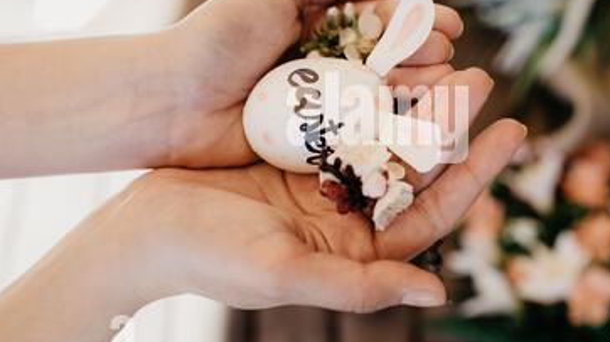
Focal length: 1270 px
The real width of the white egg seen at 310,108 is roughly 4.7 cm.
